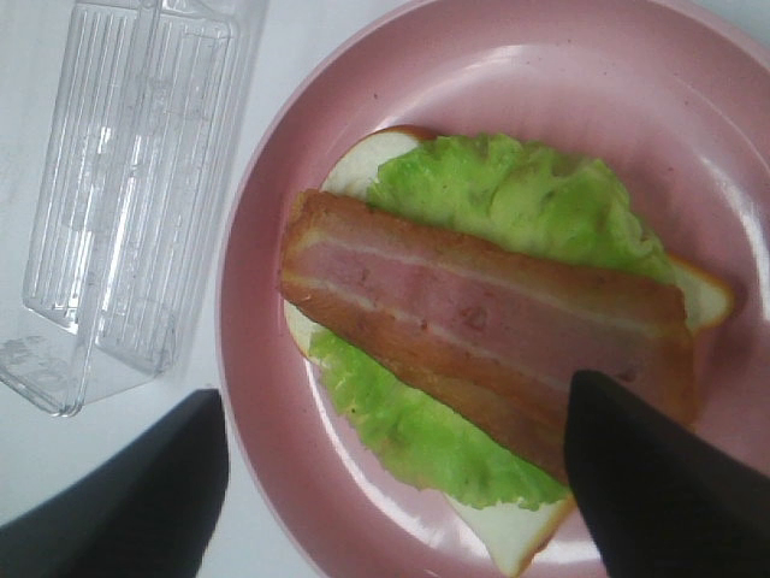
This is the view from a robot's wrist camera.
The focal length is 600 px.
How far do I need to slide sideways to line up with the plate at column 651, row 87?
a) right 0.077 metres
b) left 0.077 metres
a
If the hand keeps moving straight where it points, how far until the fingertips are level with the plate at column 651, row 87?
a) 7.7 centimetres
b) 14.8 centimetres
a
